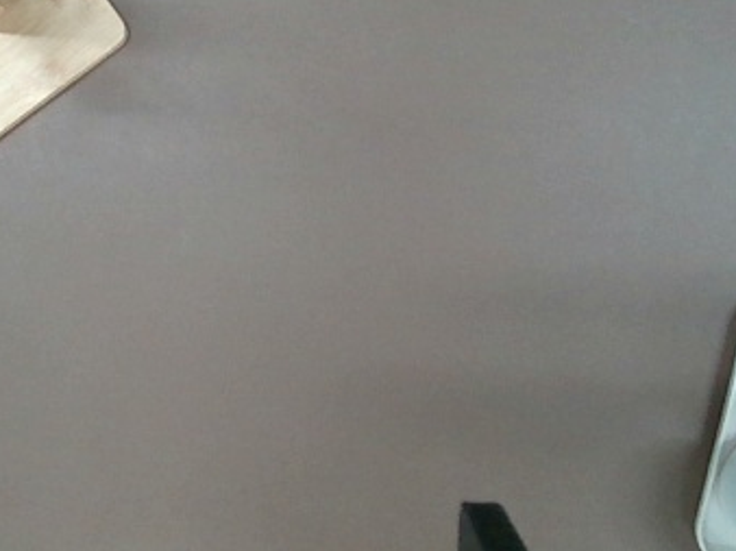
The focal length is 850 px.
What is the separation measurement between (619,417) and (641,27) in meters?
0.30

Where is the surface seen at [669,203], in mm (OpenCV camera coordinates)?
(225, -55, 667)

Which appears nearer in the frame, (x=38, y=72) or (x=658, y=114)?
(x=38, y=72)

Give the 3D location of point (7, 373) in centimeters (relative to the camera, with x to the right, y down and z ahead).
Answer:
(-28.3, 7.7, 63.7)

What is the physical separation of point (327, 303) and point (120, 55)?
0.25 metres

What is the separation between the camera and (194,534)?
2.174 ft

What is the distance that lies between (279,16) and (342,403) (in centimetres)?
30.1

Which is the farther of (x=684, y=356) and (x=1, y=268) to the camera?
(x=684, y=356)

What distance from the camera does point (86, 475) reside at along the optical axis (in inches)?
25.62

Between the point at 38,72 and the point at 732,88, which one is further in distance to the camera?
the point at 732,88

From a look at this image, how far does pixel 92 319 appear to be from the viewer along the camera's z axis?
0.64m

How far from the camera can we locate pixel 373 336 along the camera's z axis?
0.66 meters

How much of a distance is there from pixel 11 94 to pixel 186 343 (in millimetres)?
232

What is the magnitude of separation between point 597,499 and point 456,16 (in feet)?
1.27

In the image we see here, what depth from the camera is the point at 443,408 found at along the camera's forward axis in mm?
669

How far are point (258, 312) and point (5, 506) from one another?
0.836 ft

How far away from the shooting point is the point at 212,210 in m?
0.64

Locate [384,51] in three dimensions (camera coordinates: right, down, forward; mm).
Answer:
(11, -170, 636)

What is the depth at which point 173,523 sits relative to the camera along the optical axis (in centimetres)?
66.0

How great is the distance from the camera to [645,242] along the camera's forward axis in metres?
0.67

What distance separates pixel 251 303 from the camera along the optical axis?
648 mm
